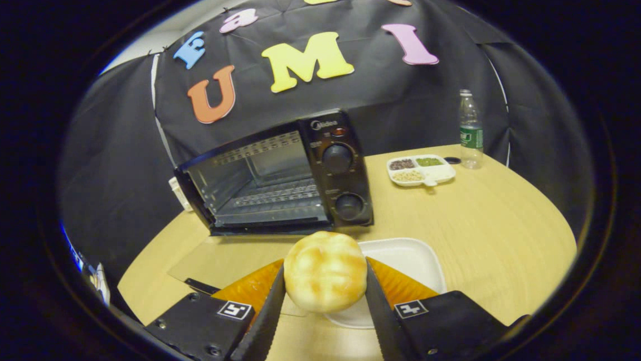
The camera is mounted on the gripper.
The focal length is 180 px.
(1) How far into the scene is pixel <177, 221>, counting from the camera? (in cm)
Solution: ~52.3 cm
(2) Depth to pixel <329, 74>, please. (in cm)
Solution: ~56.8 cm
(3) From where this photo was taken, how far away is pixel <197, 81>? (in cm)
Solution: ~61.1 cm
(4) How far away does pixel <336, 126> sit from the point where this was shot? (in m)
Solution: ~0.196 m
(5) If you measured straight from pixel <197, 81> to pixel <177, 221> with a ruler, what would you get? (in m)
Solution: ~0.794 m
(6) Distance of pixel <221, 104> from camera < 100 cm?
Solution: yes
